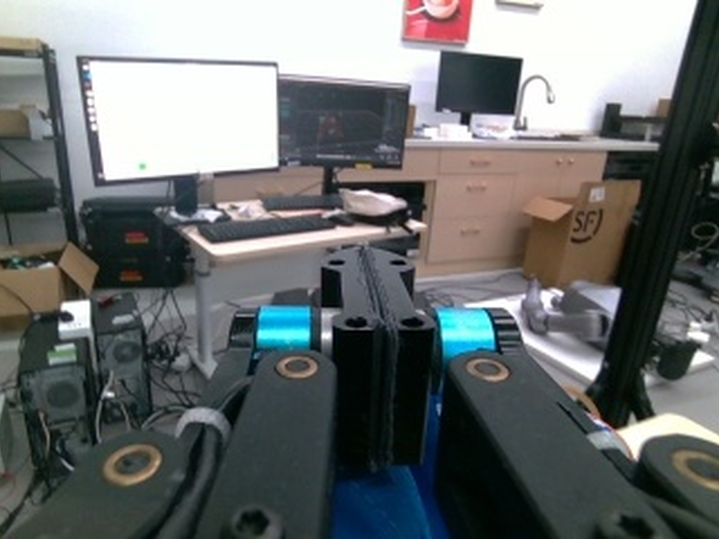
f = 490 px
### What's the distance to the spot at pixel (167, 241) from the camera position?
2.55 m

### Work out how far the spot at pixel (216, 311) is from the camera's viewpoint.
2.42 m

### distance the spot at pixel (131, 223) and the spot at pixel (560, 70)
3.10 m

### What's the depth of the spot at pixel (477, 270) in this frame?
3.27 m

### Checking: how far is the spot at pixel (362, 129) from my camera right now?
1.89 m

